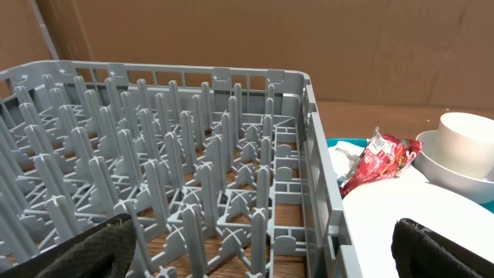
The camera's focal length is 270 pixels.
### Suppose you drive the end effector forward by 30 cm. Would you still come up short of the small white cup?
no

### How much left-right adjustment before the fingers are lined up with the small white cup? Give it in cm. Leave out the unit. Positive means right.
+23.7

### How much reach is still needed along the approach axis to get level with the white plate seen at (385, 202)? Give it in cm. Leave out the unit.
17.8

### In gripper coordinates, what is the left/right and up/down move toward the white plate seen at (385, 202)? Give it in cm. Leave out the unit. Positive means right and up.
[+14.2, -14.0]

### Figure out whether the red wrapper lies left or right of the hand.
right

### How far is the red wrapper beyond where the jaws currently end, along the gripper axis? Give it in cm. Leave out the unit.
23.4

